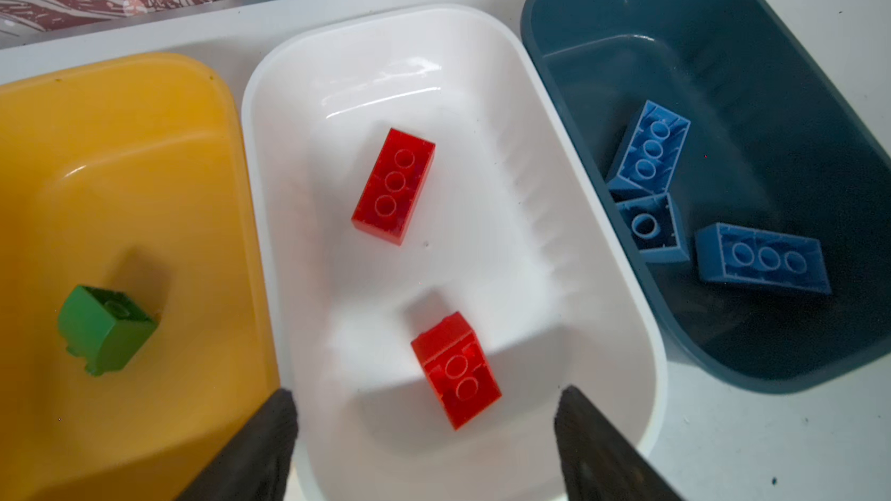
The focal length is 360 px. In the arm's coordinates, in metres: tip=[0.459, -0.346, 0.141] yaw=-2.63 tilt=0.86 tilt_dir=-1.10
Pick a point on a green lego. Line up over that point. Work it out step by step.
Green lego: pixel (104, 327)
Where the gripper would land: (410, 379)
Offset right in the image ≈ -0.155 m
Offset up in the image ≈ 0.025 m
Image right, in the arm's axes = (cos(yaw), sin(yaw)) = (cos(-2.63), sin(-2.63)) = (-0.872, -0.490)
Image up, in the arm's axes = (-sin(yaw), cos(yaw)) = (0.490, -0.872)
Move = offset right · image right + offset up · image up = -0.155 · (-0.872, -0.490) + 0.025 · (0.490, -0.872) = (0.147, 0.054) m
Target = tip + move = (0.459, -0.346) + (0.147, 0.054) = (0.606, -0.292) m
Distance to move = √(0.147² + 0.054²) = 0.157 m
Lined up already (within 0.02 m)? 0.157 ≥ 0.02, so no
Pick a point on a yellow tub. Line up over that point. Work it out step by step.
Yellow tub: pixel (83, 181)
Where the gripper would land: (410, 379)
Offset right in the image ≈ -0.217 m
Offset up in the image ≈ 0.115 m
Image right, in the arm's axes = (cos(yaw), sin(yaw)) = (cos(-2.63), sin(-2.63)) = (-0.872, -0.490)
Image up, in the arm's axes = (-sin(yaw), cos(yaw)) = (0.490, -0.872)
Move = offset right · image right + offset up · image up = -0.217 · (-0.872, -0.490) + 0.115 · (0.490, -0.872) = (0.246, 0.006) m
Target = tip + move = (0.459, -0.346) + (0.246, 0.006) = (0.705, -0.340) m
Distance to move = √(0.246² + 0.006²) = 0.246 m
Lined up already (within 0.02 m)? 0.246 ≥ 0.02, so no
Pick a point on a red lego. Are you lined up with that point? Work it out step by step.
Red lego: pixel (448, 351)
Where the gripper would land: (410, 379)
Offset right in the image ≈ 0.019 m
Offset up in the image ≈ 0.013 m
Image right, in the arm's axes = (cos(yaw), sin(yaw)) = (cos(-2.63), sin(-2.63)) = (-0.872, -0.490)
Image up, in the arm's axes = (-sin(yaw), cos(yaw)) = (0.490, -0.872)
Move = offset right · image right + offset up · image up = 0.019 · (-0.872, -0.490) + 0.013 · (0.490, -0.872) = (-0.010, -0.021) m
Target = tip + move = (0.459, -0.346) + (-0.010, -0.021) = (0.449, -0.367) m
Distance to move = √((-0.010)² + (-0.021)²) = 0.023 m
Lined up (within 0.02 m)? 0.023 ≥ 0.02, so no
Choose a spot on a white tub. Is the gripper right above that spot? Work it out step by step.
White tub: pixel (509, 253)
Where the gripper would land: (410, 379)
Offset right in the image ≈ 0.064 m
Offset up in the image ≈ 0.069 m
Image right, in the arm's axes = (cos(yaw), sin(yaw)) = (cos(-2.63), sin(-2.63)) = (-0.872, -0.490)
Image up, in the arm's axes = (-sin(yaw), cos(yaw)) = (0.490, -0.872)
Move = offset right · image right + offset up · image up = 0.064 · (-0.872, -0.490) + 0.069 · (0.490, -0.872) = (-0.022, -0.092) m
Target = tip + move = (0.459, -0.346) + (-0.022, -0.092) = (0.437, -0.438) m
Distance to move = √((-0.022)² + (-0.092)²) = 0.095 m
Lined up (within 0.02 m)? 0.095 ≥ 0.02, so no
